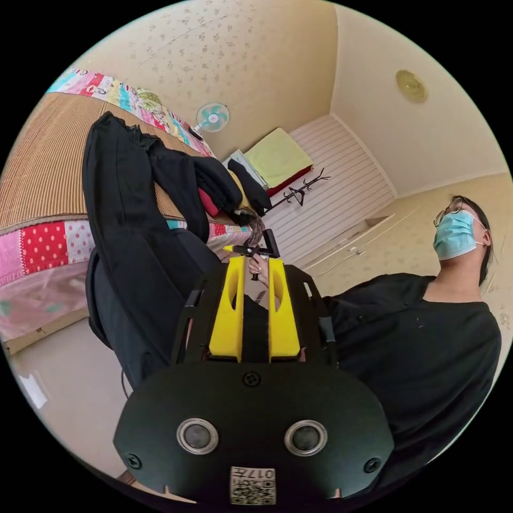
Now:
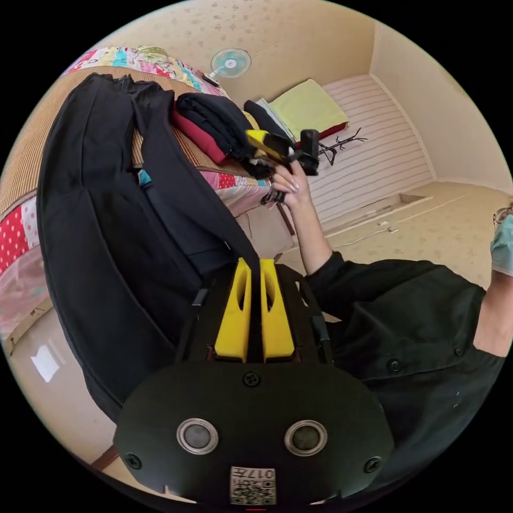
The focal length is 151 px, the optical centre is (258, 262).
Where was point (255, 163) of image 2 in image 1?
[238, 213]
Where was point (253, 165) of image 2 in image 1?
[237, 215]
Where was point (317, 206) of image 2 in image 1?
[293, 244]
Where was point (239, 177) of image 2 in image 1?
[227, 226]
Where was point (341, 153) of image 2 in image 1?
[309, 193]
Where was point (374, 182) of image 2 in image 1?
[341, 214]
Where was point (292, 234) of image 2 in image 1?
hidden
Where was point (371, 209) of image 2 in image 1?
[342, 238]
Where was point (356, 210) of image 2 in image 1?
[328, 242]
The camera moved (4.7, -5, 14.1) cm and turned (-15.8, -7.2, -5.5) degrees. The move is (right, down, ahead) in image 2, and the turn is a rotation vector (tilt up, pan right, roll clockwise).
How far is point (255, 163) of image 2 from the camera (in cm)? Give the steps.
In image 1: (238, 213)
Lens distortion: too large to triangulate
Estimated depth: about 70.8 cm
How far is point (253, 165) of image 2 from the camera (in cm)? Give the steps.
In image 1: (237, 215)
Lens distortion: too large to triangulate
Estimated depth: about 73.7 cm
